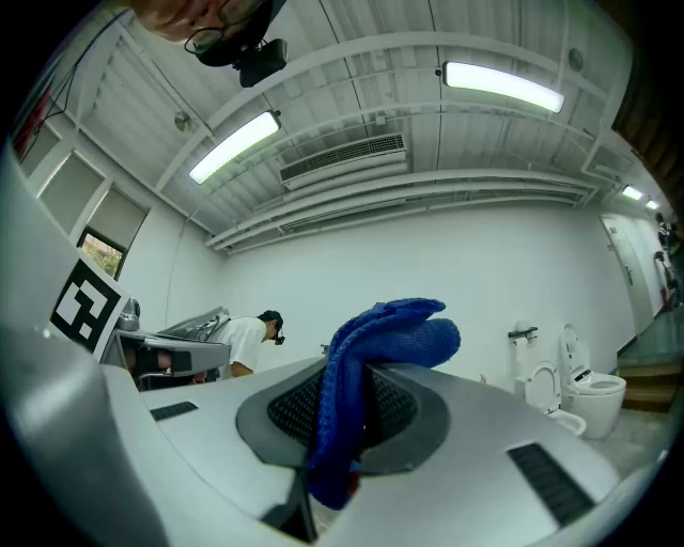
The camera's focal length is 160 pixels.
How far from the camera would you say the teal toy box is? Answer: I'd need a view that shows the teal toy box, and this one doesn't.
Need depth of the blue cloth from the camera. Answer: About 0.09 metres.
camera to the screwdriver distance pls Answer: I can't find the screwdriver in this picture.
